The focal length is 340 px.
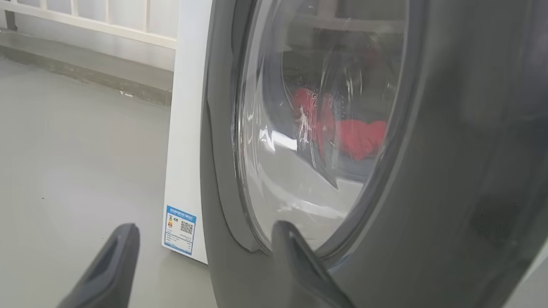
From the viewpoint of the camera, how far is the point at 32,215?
74.3 cm

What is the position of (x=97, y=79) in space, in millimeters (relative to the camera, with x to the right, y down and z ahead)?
(-798, -348, 1501)

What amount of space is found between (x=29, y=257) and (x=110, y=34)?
4.142 ft

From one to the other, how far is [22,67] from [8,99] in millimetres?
457

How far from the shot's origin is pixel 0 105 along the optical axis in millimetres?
1217

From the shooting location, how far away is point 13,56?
1569 millimetres

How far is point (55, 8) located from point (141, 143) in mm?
892

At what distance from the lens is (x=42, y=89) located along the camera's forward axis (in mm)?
1428

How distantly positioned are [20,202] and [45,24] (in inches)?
48.38

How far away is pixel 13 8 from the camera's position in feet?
4.956

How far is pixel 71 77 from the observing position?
1565mm

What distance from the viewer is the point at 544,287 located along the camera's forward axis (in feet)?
3.233

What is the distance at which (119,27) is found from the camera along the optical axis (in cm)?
150.7

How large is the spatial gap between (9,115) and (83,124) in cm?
28.8

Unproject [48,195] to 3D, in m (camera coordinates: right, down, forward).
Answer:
(-0.601, 0.107, 0.824)

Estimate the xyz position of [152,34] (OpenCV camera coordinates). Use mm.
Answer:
(-529, -522, 1507)

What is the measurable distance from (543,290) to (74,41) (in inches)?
79.47

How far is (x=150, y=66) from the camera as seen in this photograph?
1613mm
